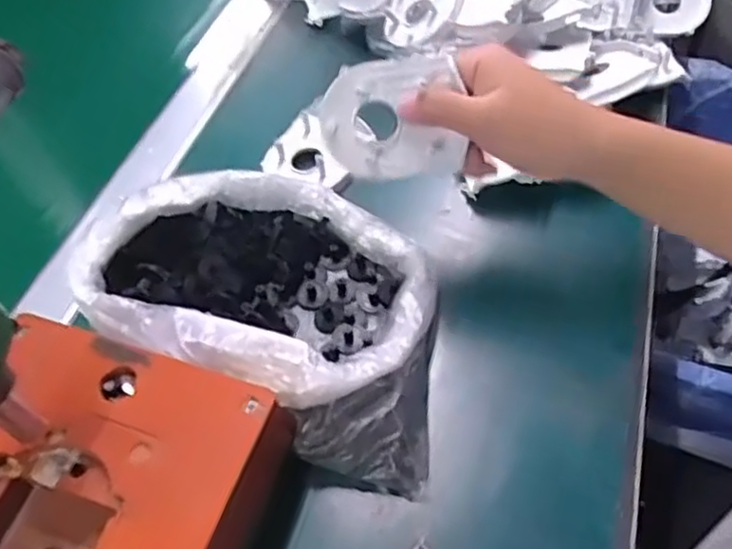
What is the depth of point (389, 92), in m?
0.368
